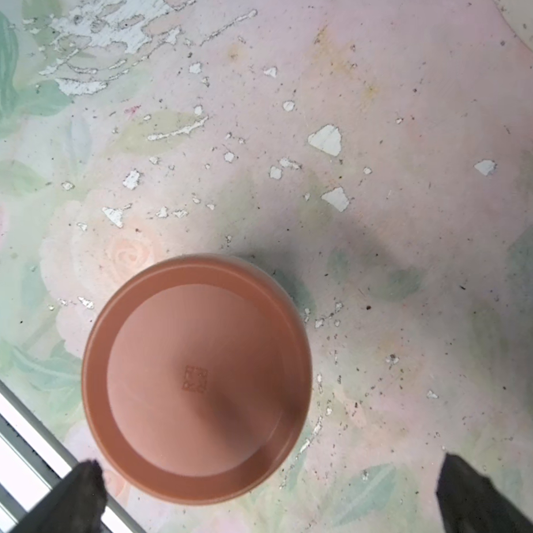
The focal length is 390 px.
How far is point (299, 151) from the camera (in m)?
0.249
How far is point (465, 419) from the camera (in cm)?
24.3
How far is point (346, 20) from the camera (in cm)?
25.0
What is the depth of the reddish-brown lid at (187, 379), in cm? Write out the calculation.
Real span ≈ 7.8 cm
Edges: (82, 379), (310, 379)
Span in the image = 310 − 82 = 228 px
Distance from the camera = focal length × real span / span in the image = 390 × 7.8 / 228 = 13.3 cm
